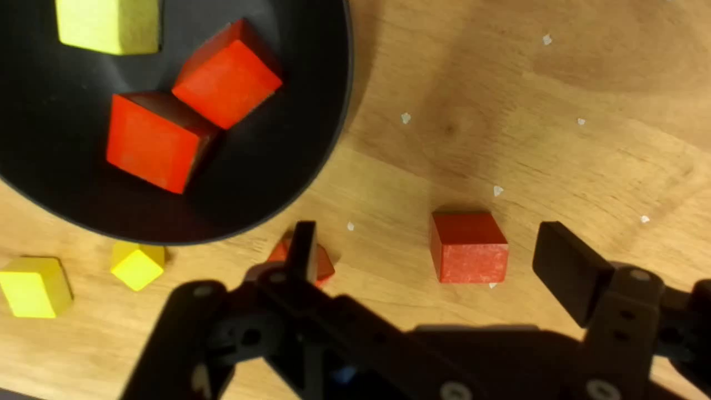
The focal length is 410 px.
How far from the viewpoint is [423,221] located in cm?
25.6

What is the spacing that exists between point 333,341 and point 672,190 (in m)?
0.251

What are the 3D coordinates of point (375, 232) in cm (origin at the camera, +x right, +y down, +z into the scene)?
(1.2, 1.9, 26.0)

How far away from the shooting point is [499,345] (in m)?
0.090

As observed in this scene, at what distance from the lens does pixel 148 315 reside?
29.6 centimetres

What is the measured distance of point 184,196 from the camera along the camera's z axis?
8.51 inches

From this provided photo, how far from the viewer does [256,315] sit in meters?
0.110

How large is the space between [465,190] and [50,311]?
0.281 m

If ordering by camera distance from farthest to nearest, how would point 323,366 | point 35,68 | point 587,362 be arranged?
point 35,68, point 323,366, point 587,362

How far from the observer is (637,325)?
8.8cm

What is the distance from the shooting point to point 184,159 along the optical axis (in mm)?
198

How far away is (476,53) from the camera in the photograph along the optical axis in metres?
0.212

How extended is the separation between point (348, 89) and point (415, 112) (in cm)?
7.3

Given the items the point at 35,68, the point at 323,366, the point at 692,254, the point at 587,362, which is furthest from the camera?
the point at 692,254

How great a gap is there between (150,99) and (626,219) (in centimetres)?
27.8

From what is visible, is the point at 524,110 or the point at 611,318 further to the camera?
the point at 524,110

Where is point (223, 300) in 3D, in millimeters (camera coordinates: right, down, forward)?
(-34, 25, 103)

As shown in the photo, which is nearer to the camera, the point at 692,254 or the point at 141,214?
the point at 141,214

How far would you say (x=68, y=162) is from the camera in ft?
0.658

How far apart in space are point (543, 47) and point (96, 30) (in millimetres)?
213

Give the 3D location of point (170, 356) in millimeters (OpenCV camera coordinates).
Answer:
(-38, 32, 84)

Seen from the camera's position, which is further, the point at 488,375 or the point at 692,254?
the point at 692,254

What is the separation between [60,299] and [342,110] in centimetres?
24.7
